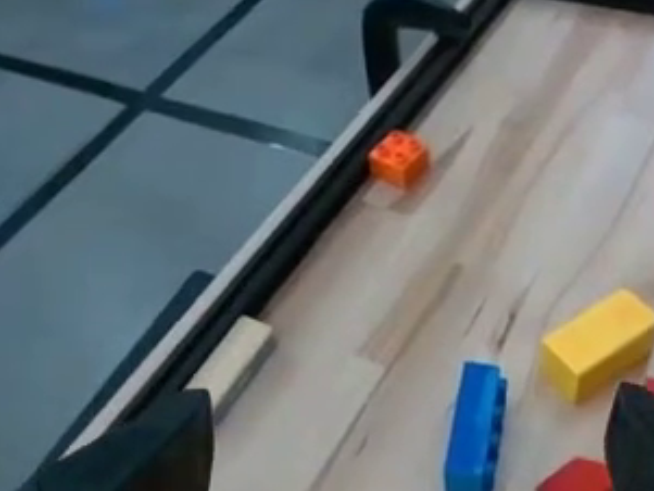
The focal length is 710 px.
Prompt: Which one's further back, the plain red block at (579,489) or the orange block at (400,157)?
[1] the plain red block [2] the orange block
Response: 2

Prompt: How wide do my fingers need to spread to hold the orange block at (400,157)?
[1] 7 centimetres [2] 4 centimetres
Response: 2

Prompt: What's the spatial distance between the orange block at (400,157) and the plain red block at (579,489)?
[1] 19 centimetres [2] 26 centimetres
Response: 2

